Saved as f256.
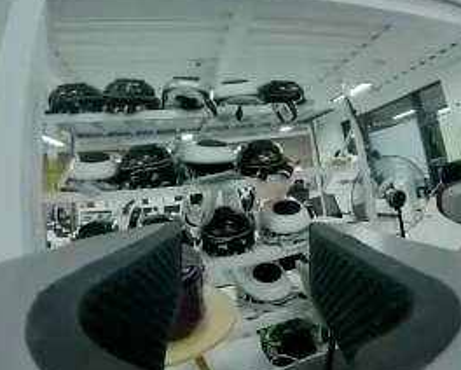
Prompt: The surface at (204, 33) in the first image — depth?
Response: 7.5 ft

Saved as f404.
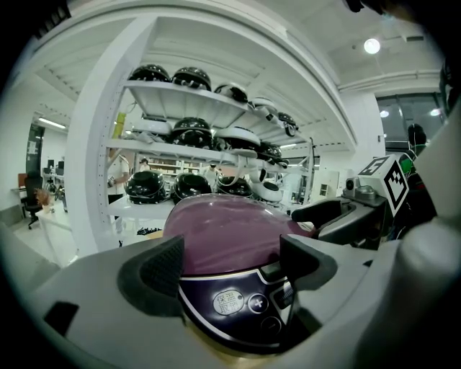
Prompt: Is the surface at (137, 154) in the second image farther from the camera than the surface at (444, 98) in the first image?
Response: nope

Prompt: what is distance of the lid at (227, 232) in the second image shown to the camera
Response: 0.4 ft

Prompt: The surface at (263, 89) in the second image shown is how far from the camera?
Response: 5.1 ft

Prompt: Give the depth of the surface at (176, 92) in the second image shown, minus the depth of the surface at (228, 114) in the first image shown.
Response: -2.7 ft

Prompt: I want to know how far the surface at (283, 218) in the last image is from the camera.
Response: 0.5 ft

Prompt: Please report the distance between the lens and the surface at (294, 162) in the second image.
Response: 16.6 ft

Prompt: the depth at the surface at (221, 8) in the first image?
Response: 5.0 ft

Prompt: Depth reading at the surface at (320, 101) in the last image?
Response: 4.1 ft

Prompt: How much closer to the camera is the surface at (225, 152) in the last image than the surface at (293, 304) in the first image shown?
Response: 2.8 ft

